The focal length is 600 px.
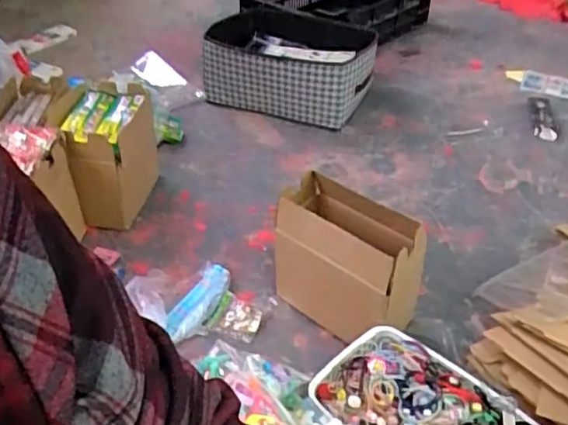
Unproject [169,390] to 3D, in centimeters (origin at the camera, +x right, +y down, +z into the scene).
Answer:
(-5.8, 9.0, 30.2)

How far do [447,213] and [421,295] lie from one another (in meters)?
0.265

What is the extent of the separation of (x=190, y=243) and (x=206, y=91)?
76.2cm

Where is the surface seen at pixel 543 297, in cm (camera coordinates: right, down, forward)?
(42.8, 14.0, 99.6)

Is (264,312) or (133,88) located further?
(133,88)

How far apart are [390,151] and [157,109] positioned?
2.103ft

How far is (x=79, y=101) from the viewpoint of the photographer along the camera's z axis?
4.600 ft

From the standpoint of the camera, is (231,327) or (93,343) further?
(231,327)

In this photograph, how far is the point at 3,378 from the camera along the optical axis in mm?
199

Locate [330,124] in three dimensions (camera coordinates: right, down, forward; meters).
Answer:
(0.124, -0.234, 1.597)

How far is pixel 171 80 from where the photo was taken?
2021 millimetres

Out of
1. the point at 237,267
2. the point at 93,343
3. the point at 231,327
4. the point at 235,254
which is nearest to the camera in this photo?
the point at 93,343

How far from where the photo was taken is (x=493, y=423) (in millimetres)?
780

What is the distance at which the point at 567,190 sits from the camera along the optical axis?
1.345 metres

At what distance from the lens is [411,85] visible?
1.776 meters

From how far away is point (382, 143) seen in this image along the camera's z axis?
4.789 feet

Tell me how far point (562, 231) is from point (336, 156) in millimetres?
545

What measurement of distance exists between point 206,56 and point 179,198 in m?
0.611

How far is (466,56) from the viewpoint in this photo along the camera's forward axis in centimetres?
165.0

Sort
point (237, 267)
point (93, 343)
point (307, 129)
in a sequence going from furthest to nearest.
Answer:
point (307, 129) → point (237, 267) → point (93, 343)

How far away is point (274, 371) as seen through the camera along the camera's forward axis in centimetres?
77.9

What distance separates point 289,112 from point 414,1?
18.50 inches

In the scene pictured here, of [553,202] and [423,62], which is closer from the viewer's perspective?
[553,202]
